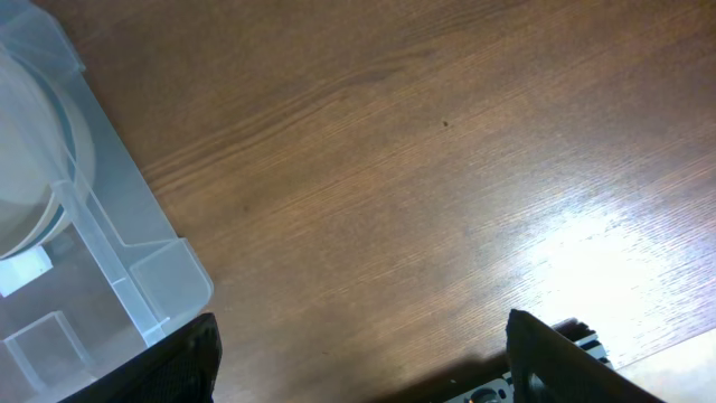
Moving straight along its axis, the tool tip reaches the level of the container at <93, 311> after 9.4 inches.
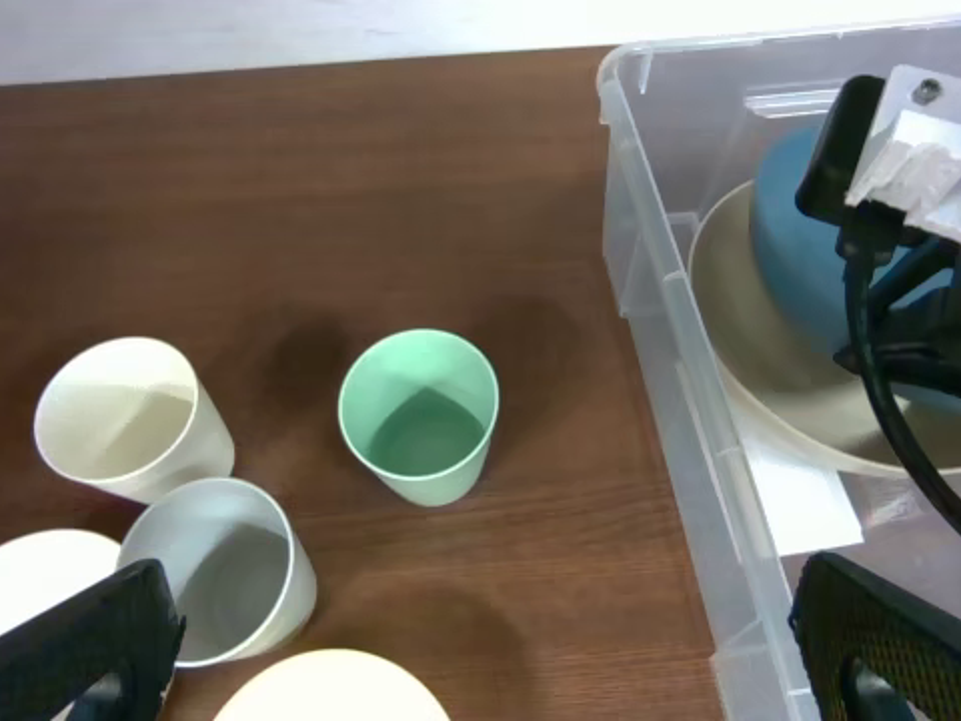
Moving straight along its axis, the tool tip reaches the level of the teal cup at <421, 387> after 10.0 inches.
